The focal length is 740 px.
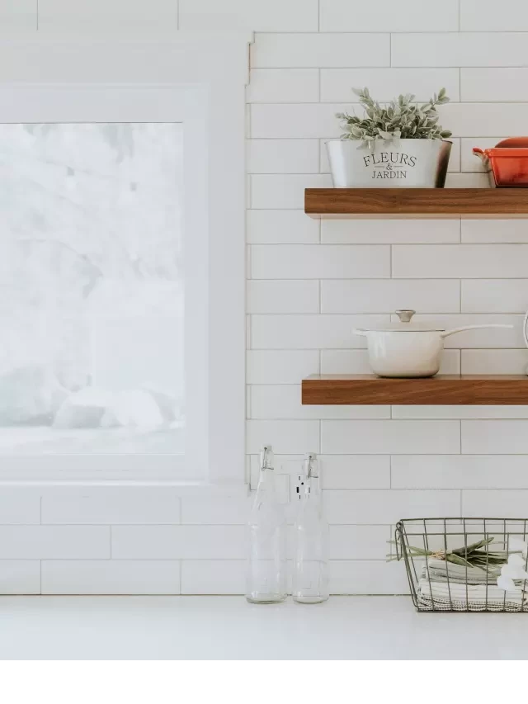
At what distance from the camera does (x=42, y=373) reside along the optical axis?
1882 millimetres

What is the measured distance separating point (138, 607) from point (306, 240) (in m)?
0.94

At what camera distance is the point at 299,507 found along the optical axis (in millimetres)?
1720

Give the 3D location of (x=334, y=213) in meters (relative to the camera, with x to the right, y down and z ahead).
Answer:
(0.15, -0.30, 1.58)

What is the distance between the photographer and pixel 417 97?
176 cm

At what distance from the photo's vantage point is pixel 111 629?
5.14 ft

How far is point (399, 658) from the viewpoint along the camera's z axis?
1.39 m

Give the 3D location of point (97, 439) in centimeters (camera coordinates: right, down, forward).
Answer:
(-42, 22, 188)

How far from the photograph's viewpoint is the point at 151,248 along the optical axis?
1.87m

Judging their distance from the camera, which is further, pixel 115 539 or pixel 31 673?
pixel 115 539

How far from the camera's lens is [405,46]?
1.75 m

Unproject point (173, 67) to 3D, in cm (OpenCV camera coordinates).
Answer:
(-21, -68, 176)

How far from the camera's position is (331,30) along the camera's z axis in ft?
5.76

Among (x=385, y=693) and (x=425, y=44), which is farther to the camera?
(x=425, y=44)

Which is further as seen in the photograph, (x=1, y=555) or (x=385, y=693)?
(x=1, y=555)

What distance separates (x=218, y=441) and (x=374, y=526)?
0.43 metres

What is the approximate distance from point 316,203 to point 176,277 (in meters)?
0.46

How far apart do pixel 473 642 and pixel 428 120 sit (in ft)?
3.59

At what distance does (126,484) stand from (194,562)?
0.25 metres

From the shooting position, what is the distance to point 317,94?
5.79 ft

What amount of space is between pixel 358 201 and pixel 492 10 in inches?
24.5
